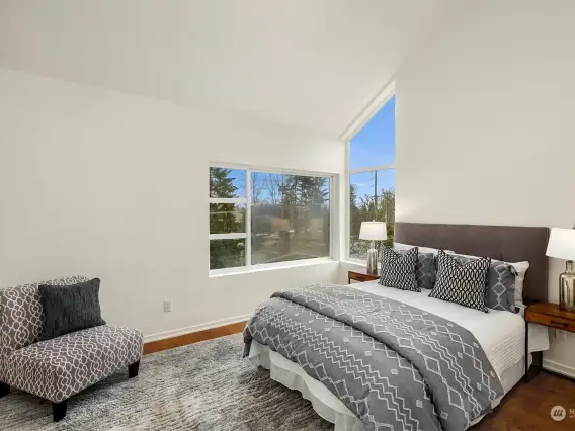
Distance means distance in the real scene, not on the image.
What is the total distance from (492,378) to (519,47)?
291cm

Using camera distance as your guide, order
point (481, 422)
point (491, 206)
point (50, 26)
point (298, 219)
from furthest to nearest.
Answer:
point (298, 219), point (491, 206), point (50, 26), point (481, 422)

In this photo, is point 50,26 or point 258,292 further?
point 258,292

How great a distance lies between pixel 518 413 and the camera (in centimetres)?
225

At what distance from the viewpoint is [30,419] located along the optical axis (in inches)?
89.9

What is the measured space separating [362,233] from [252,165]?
1.63 m

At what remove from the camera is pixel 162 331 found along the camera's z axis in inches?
144

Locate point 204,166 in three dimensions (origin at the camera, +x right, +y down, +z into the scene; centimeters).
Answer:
(-93, -56, 389)

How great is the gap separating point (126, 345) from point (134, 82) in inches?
94.0

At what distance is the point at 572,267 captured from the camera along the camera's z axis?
108 inches

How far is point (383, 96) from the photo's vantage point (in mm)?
4473

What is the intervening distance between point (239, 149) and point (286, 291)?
1.95 meters

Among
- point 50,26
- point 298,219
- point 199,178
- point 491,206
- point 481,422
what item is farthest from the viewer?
point 298,219

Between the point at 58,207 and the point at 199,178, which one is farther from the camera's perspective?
the point at 199,178

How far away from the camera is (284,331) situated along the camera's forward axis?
244cm

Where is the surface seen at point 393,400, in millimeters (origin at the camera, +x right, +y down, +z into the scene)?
(530, 923, 1670)

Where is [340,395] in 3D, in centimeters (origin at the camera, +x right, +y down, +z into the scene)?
(30, 100, 187)

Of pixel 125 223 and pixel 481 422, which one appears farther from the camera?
pixel 125 223

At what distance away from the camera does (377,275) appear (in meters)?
4.09

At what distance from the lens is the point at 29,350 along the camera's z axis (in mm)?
2406

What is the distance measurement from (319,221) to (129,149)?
277 cm

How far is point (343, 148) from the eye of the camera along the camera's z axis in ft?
16.9

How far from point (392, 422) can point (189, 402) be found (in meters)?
1.49
